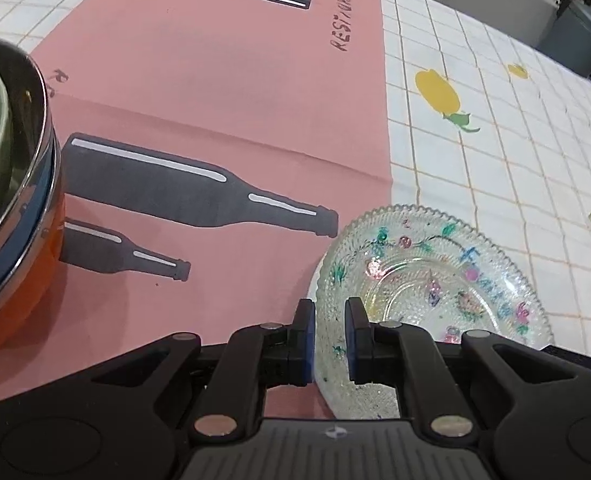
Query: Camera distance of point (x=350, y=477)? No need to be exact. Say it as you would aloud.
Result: fifty millimetres
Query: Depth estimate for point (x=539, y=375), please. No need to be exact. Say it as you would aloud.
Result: seventy-five millimetres
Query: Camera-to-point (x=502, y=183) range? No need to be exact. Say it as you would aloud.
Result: three hundred one millimetres
